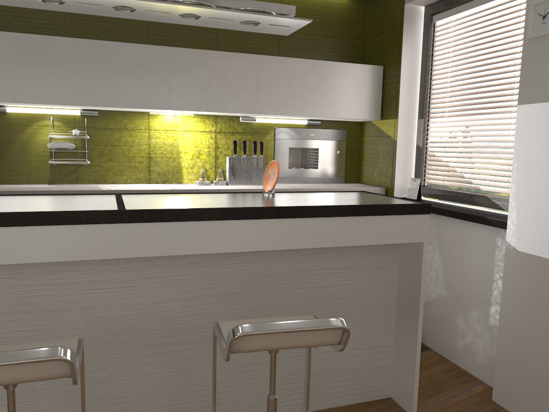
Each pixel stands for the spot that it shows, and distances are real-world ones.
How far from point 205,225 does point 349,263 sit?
876 millimetres

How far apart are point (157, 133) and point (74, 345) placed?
235cm

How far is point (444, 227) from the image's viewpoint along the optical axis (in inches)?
127

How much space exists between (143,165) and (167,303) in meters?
1.71

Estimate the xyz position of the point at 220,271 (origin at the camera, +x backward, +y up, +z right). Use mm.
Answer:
(-2269, -311, -257)

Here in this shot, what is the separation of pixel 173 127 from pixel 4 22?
4.32 feet

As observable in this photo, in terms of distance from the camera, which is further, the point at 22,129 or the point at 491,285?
the point at 22,129

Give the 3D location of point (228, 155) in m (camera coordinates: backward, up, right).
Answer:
(-3.86, 0.41, -0.38)

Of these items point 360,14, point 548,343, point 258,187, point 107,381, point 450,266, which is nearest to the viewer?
point 107,381

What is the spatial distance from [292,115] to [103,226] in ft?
6.88

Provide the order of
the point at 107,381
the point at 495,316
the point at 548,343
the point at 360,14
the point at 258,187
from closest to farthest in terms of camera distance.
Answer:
1. the point at 107,381
2. the point at 548,343
3. the point at 495,316
4. the point at 258,187
5. the point at 360,14

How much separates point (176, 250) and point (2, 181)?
2.06 m

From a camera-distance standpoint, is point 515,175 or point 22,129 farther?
point 22,129

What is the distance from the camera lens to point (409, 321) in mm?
2516

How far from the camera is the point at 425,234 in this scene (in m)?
2.39

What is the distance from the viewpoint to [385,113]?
3.87 metres

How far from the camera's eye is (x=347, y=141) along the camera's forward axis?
4.20 metres

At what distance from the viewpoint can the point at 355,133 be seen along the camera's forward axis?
13.8 ft

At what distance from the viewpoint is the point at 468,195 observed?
3215 millimetres

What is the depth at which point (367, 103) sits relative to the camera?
12.6ft

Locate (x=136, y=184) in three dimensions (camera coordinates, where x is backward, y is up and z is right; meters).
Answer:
(-3.63, 0.17, -1.05)

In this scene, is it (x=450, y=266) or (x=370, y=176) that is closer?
(x=450, y=266)

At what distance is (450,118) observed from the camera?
11.2m
